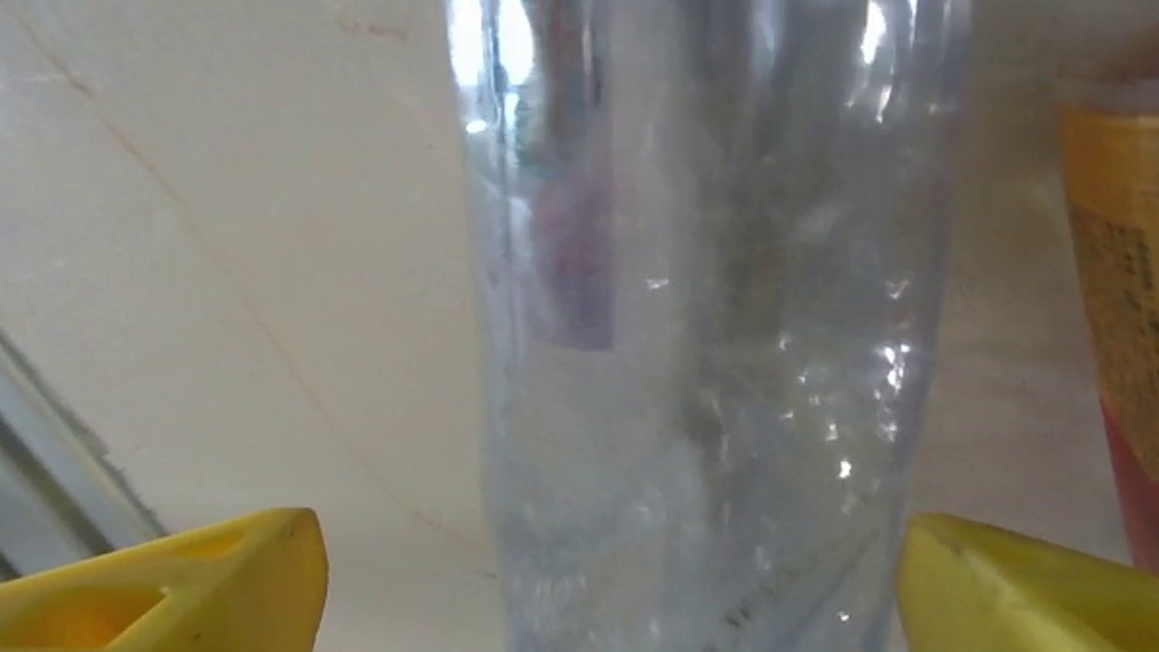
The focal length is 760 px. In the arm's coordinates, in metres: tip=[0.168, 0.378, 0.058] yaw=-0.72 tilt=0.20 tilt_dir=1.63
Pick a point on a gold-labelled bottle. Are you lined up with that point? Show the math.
Gold-labelled bottle: at (1146, 352)
Going straight down, the gripper lands at: (641, 408)
Offset right in the picture ≈ 0.058 m
Offset up in the picture ≈ 0.027 m
Picture right, in the arm's axes = (cos(yaw), sin(yaw)) = (cos(-0.72), sin(-0.72)) = (0.752, -0.659)
Picture up, in the arm's axes = (-sin(yaw), cos(yaw)) = (0.659, 0.752)
Move = offset right × picture right + offset up × picture up = 0.058 × (0.752, -0.659) + 0.027 × (0.659, 0.752) = (0.061, -0.018) m
New position = tip + move = (0.168, 0.378) + (0.061, -0.018) = (0.229, 0.360) m
Distance to move = √(0.061² + (-0.018)²) = 0.064 m
Lined up (within 0.02 m)? 0.064 ≥ 0.02, so no
